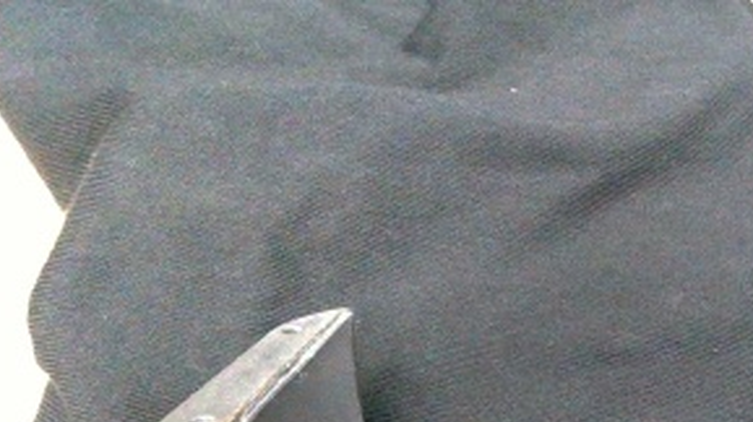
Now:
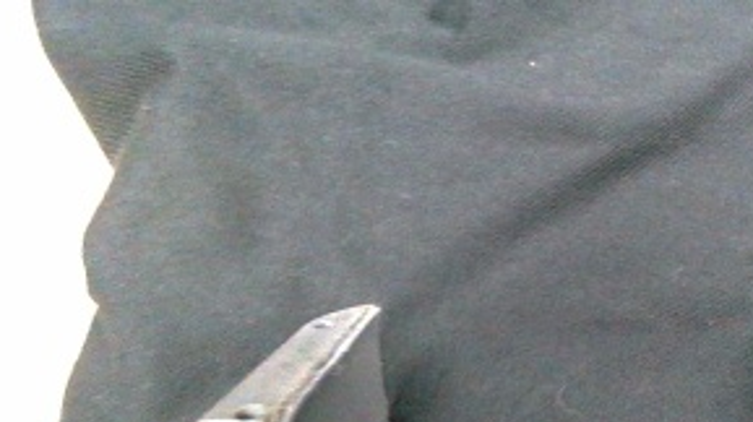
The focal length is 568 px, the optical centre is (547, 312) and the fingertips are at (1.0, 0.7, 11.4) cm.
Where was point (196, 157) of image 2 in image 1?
[153, 198]
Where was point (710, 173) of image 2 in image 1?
[704, 193]
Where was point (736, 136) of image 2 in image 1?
[729, 155]
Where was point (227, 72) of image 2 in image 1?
[188, 110]
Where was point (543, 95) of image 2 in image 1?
[527, 120]
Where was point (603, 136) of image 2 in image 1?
[591, 161]
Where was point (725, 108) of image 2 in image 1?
[717, 126]
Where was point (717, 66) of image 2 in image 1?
[705, 84]
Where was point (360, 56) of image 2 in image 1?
[332, 87]
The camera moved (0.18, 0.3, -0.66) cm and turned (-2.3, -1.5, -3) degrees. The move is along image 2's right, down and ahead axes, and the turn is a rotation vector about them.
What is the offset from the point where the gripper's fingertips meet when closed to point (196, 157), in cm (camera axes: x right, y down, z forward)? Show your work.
In image 1: (153, 198)
Lens distortion: small, but the shift is too small to rely on once the turn is undone
Depth by eye ~ 11.2 cm
Right of the camera = (x - centre x) * depth / focal length = (196 - 547) * 11.2 / 568 = -6.9 cm
Down from the camera = (y - centre y) * depth / focal length = (157 - 312) * 11.2 / 568 = -3.1 cm
From the fingertips = (right, down, depth) - fingertips = (-6.9, -3.1, 11.2) - (1.0, 0.7, 11.4) = (-7.9, -3.8, -0.2) cm
Between the fingers? no
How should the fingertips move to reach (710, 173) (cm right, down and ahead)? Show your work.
In image 1: (704, 193)
Lens distortion: small
With the camera's turn undone = (704, 193) rotated by (2.3, 1.5, 3) degrees = (728, 177)
Shift in x = 728 - 710 = 18 px
Pixels from centre = 728 - 547 = 181 px
Depth = (focal length * move right - pixels from centre * move ahead) / shift = (568 * 0.18 - 181 * (-0.66)) / 18 = (102.24 - (-119.46)) / 18 = 221.7 / 18 = 12.3 cm
Right of the camera = (x - centre x) * depth / focal length = (710 - 547) * 12.3 / 568 = 3.5 cm
Down from the camera = (y - centre y) * depth / focal length = (173 - 312) * 12.3 / 568 = -3.0 cm
From the fingertips = (right, down, depth) - fingertips = (3.5, -3.0, 12.3) - (1.0, 0.7, 11.4) = (2.5, -3.7, 0.9) cm
Between the fingers? no
